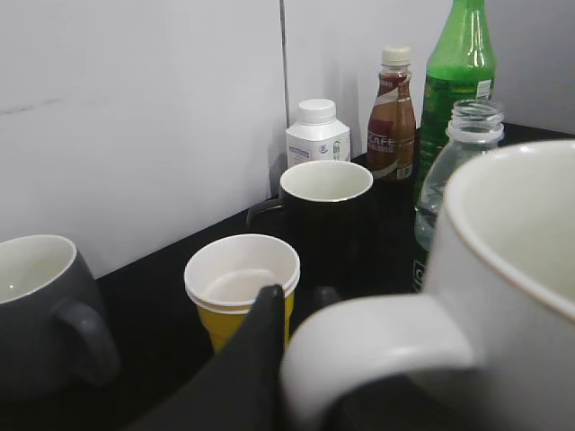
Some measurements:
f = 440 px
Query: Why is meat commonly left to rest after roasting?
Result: Resting allows the juices to redistribute, so that less liquid is lost when the meat is carved.
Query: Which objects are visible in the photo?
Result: Several mugs, a yellow and white cup, and several bottles are visible on a dark surface.
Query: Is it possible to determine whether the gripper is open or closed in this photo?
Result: No, it cannot be clearly determined.
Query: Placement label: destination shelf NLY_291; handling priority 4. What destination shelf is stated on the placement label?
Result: NLY_291
Query: closest to cam between the spot at (536,101) and the white bottle at (316,134)?
Result: the white bottle at (316,134)
Query: Is it more than 50 centimeters from the camera to the small yellow cup at (241,287)?
Result: nope
Query: Guess how far the coffee bottle at (393,111) is from the lens. Answer in centimeters.
Result: roughly 47.3 centimeters
Query: farther from camera: the spot at (208,183) or the grey mug at (36,306)?
Result: the spot at (208,183)
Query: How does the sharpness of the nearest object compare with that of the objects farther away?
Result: The nearest object is blurrier.
